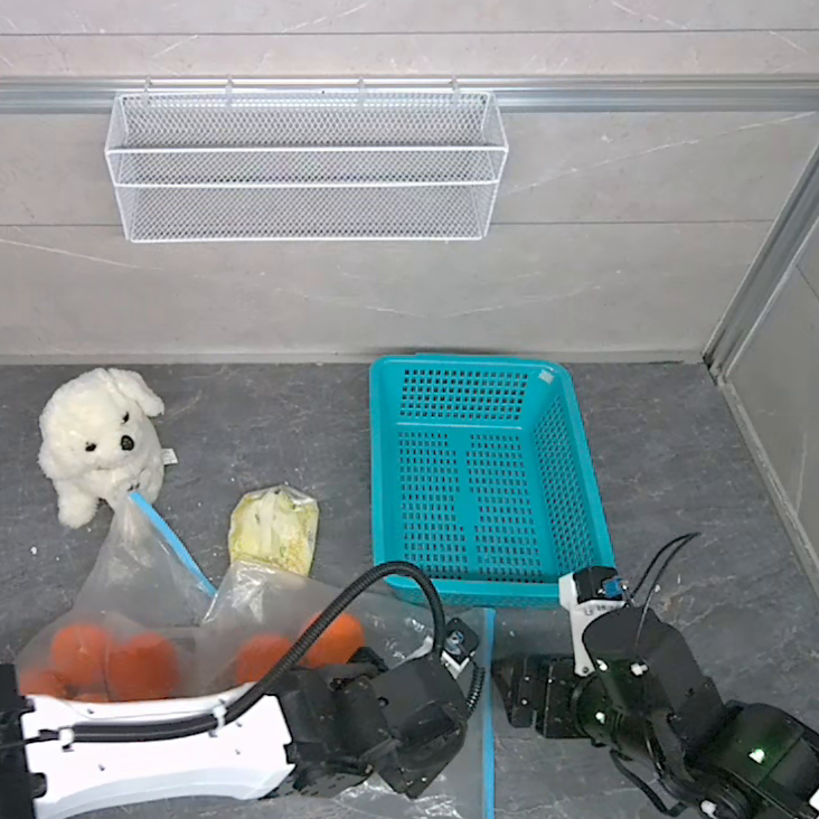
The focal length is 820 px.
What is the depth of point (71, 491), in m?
1.016
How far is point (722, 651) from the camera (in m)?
0.933
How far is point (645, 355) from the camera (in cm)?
125.7
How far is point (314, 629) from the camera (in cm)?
58.4
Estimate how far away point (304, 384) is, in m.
1.208
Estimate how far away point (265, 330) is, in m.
1.226
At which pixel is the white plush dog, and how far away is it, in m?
(101, 441), 0.916 m
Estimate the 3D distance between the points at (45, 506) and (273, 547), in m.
0.318
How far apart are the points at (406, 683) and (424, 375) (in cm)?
57.3
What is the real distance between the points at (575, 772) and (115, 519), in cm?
58.4
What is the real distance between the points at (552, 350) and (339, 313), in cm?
33.9
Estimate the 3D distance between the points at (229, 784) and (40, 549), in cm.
57.7
